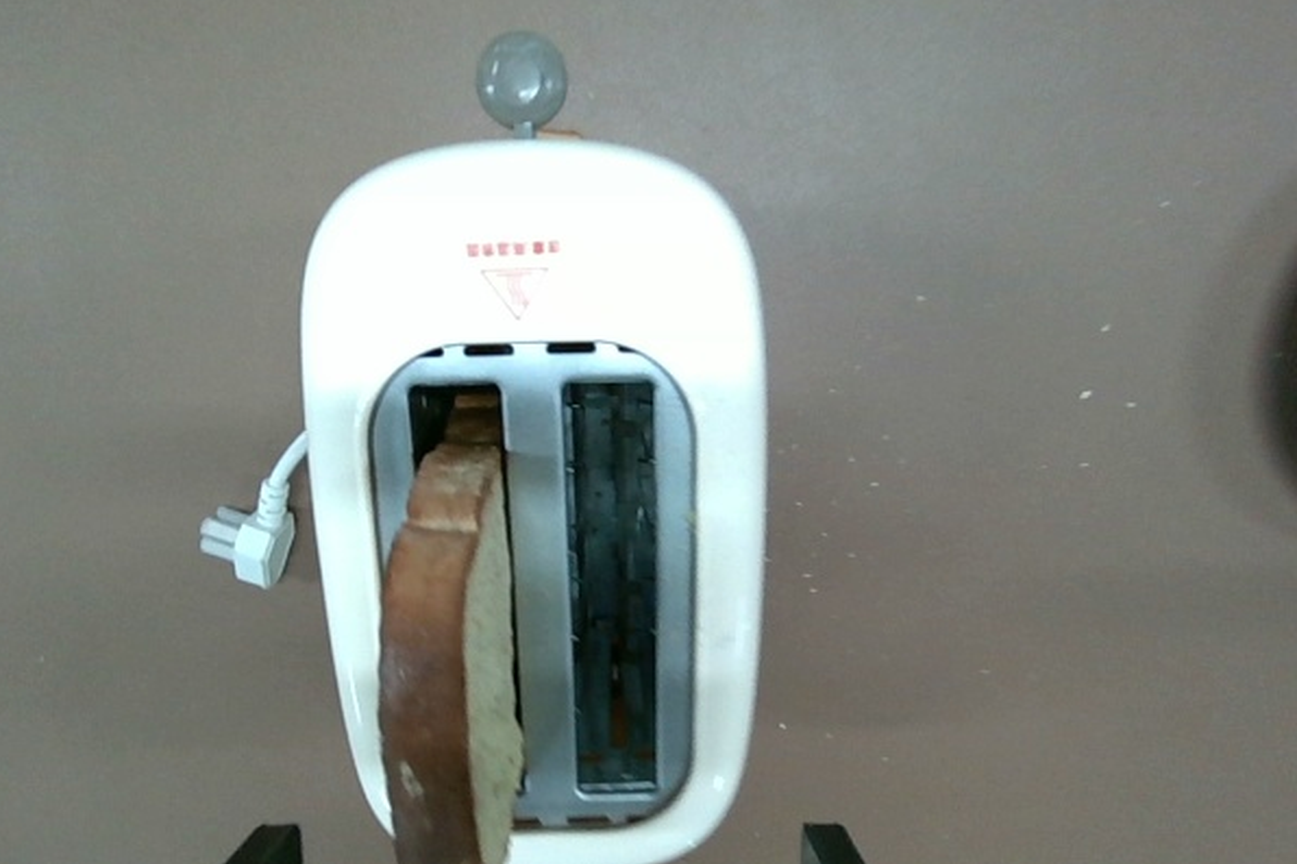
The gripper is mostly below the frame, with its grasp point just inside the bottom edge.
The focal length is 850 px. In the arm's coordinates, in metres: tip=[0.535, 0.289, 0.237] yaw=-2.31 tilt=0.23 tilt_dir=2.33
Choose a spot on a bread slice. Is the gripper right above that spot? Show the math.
Bread slice: pixel (453, 741)
Spot straight below the gripper: (577, 639)
Gap right in the picture ≈ -0.020 m
Gap up in the picture ≈ 0.017 m (measured parallel to the ground, though from here the point appears below the landing spot)
Picture right, in the arm's axes = (cos(yaw), sin(yaw)) = (cos(-2.31), sin(-2.31)) = (-0.674, -0.739)
Picture up, in the arm's axes = (-sin(yaw), cos(yaw)) = (0.739, -0.674)
Move = gap right * picture right + gap up * picture up = -0.020 * (-0.674, -0.739) + 0.017 * (0.739, -0.674) = (0.026, 0.003) m
Target = tip + move = (0.535, 0.289) + (0.026, 0.003) = (0.561, 0.292) m
Distance to move = sqrt(0.026^2 + 0.003^2) = 0.026 m
Lined up (within 0.02 m)? 0.026 >= 0.02, so no
